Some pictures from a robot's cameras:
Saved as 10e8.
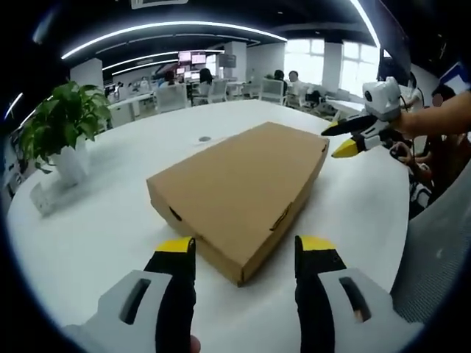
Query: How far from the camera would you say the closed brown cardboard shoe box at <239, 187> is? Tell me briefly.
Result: Roughly 0.6 ft from the viewpoint.
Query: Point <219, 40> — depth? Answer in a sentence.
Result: I'd estimate 16.0 ft.
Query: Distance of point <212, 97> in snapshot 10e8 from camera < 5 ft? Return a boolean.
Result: false
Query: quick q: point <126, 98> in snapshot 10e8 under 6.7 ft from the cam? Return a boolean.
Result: false
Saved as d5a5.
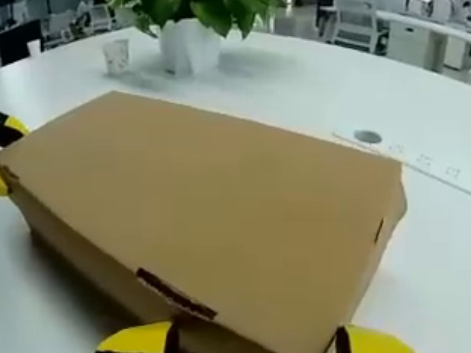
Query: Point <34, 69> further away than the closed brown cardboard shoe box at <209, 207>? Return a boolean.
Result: true
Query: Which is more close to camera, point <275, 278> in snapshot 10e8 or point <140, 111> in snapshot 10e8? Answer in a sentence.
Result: The closer one is point <275, 278> in snapshot 10e8.
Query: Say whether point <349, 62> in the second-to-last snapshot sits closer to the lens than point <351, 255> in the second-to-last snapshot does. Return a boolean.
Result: false
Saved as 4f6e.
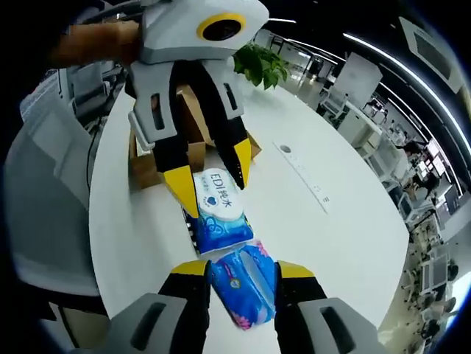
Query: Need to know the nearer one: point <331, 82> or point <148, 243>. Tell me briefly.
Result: Going with point <148, 243>.
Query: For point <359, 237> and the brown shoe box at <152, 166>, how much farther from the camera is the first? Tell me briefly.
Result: By about 0.3 ft.
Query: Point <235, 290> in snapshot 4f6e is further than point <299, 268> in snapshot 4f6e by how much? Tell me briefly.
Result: Around 0.3 ft deeper.
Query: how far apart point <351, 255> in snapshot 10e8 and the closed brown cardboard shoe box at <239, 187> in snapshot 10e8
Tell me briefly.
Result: Looks like 0.7 ft.
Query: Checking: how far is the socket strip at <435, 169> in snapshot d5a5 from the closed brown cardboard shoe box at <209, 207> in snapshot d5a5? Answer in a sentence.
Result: They're about 1.1 ft apart.
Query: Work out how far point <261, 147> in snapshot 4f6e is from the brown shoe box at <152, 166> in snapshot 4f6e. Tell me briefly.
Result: About 1.1 ft apart.
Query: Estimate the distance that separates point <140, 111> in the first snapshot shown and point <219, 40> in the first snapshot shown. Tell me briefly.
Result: Best guess: 14.4 ft.
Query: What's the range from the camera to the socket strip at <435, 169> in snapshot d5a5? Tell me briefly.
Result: Maybe 1.1 ft.
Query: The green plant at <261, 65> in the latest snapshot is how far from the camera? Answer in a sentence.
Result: Its depth is about 1.8 ft.
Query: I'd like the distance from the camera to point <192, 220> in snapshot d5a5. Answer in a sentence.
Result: Point <192, 220> in snapshot d5a5 sits about 0.5 ft away.
